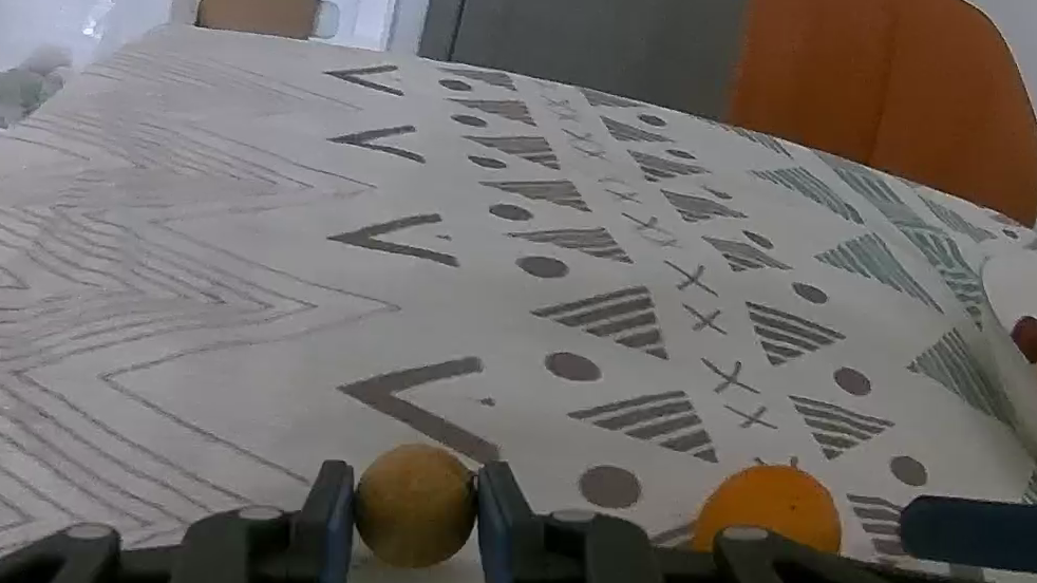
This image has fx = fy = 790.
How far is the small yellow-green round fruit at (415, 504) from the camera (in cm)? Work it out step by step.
True size ≈ 2.3 cm
Edge pixels: (415, 444), (415, 567)
Size in pixels = 567 - 444 = 123 px
Distance from the camera = focal length · true size / size in pixels = 790 · 2.3 / 123 = 14.8 cm
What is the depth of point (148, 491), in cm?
17.2
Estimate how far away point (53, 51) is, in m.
1.475
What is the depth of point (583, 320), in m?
0.267
